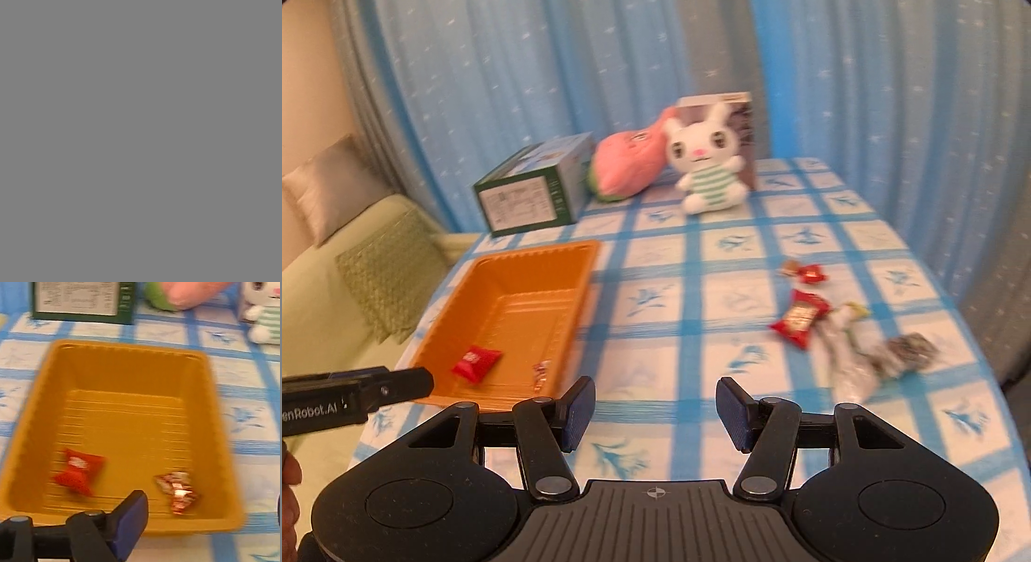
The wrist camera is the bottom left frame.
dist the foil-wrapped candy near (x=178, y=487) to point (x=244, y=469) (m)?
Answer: About 0.095 meters apart.
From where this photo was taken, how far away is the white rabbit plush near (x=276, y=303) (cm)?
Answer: Its depth is about 56.0 centimeters.
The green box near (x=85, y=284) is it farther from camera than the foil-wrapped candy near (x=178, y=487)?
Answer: Yes
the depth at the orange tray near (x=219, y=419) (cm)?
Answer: That's 35.8 centimeters.
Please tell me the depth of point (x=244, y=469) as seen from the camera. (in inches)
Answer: Roughly 15.4 inches.
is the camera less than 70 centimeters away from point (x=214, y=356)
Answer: Yes
